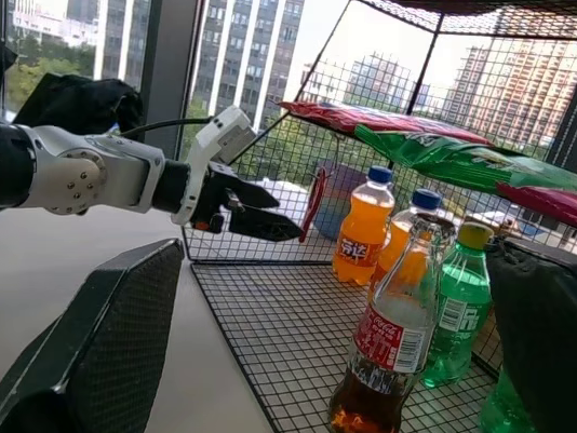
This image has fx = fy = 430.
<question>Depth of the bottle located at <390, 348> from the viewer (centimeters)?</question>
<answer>29.1</answer>
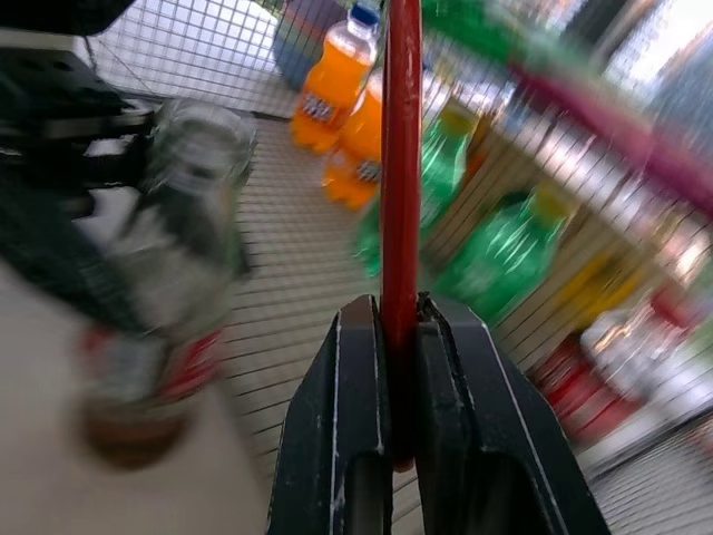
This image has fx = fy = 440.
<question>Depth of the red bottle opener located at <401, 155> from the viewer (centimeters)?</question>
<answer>7.6</answer>
